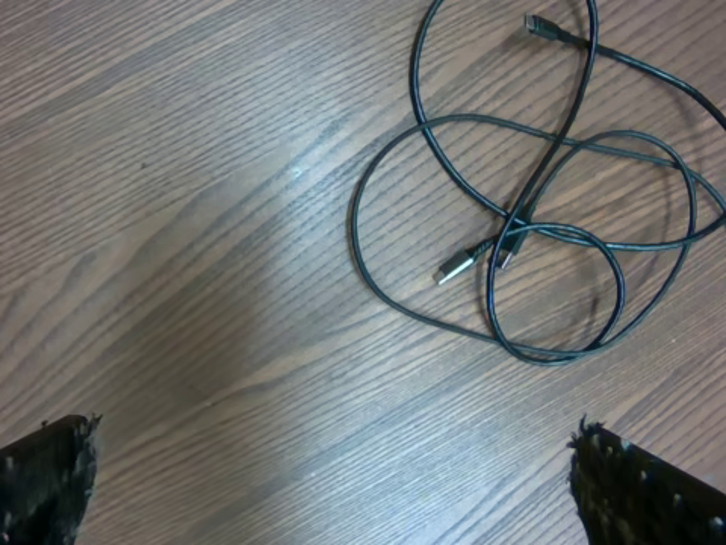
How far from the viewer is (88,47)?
0.958ft

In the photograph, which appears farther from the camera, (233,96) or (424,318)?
(424,318)

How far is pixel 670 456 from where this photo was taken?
392 millimetres

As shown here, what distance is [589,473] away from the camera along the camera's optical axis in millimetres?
93

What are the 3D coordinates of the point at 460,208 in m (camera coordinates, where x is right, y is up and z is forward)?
(0.067, 0.044, 0.344)

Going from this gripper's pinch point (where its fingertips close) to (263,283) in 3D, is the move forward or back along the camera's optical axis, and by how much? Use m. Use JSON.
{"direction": "forward", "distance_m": 0.228}

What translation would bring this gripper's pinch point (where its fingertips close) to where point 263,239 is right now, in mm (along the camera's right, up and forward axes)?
(-60, 55, 226)

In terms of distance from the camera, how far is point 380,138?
1.081ft

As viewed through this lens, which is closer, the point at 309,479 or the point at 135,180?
the point at 135,180

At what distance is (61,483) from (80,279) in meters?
0.256

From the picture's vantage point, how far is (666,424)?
0.388 m

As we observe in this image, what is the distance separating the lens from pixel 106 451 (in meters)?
0.313

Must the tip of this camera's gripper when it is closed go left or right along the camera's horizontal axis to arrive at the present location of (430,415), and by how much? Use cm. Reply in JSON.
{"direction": "right", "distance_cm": 5.3}

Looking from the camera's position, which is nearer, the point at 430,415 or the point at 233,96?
the point at 233,96

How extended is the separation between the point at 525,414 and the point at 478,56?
0.255 metres

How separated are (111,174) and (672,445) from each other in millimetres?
454

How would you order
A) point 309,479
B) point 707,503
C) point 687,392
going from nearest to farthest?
point 707,503, point 309,479, point 687,392

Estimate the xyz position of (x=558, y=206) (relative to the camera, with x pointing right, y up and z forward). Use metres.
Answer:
(0.139, 0.047, 0.357)

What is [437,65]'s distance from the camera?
1.091 feet

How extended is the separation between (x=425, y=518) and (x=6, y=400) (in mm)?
295

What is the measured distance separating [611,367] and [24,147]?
42.9 cm

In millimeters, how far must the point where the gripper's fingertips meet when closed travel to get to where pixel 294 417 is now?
251

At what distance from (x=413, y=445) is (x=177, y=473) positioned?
0.163 meters

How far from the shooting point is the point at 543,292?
0.360 metres

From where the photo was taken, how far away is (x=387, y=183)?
333mm

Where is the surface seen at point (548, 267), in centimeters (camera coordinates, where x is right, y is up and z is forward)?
(13.3, 0.4, 35.9)

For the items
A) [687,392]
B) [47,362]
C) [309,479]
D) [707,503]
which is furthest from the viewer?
[687,392]
